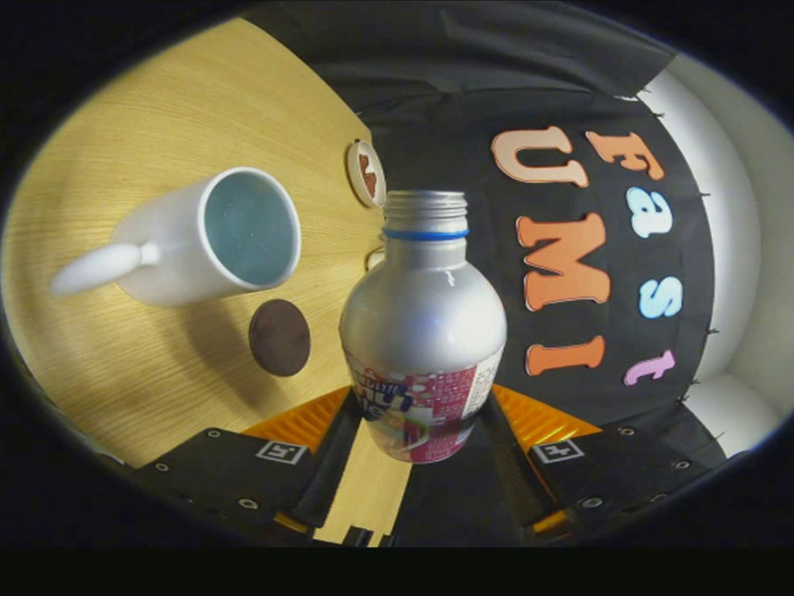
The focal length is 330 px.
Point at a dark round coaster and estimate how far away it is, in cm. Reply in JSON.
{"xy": [279, 336], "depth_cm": 29.4}
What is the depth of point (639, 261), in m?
0.72
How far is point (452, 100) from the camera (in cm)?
70.4
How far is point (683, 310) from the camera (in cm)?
72.5
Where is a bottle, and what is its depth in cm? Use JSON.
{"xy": [423, 323], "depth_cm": 9.5}
